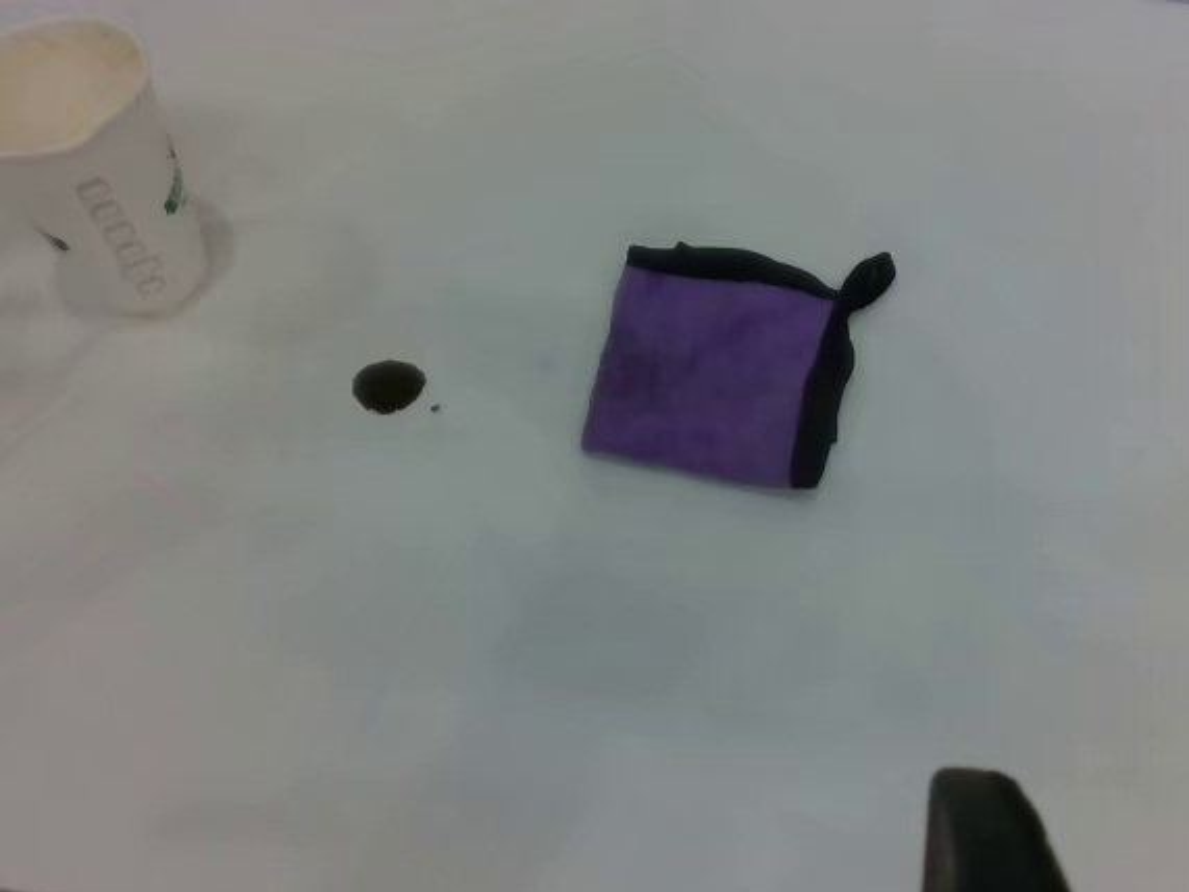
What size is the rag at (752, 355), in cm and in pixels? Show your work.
Actual size ≈ 11.5 cm
Edge pixels: (609, 326), (848, 376)
Apparent size = sqrt((848 - 609)^2 + (376 - 326)^2) = 244 px
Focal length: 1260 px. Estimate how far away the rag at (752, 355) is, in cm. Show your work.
Distance = focal length * actual size / apparent size = 1260 * 11.5 / 244 = 59.4 cm
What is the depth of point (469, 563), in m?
0.545
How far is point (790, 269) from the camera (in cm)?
61.9
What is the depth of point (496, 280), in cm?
63.1
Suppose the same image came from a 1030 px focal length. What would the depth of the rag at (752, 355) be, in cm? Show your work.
Distance = focal length * actual size / apparent size = 1030 * 11.5 / 244 = 48.5 cm
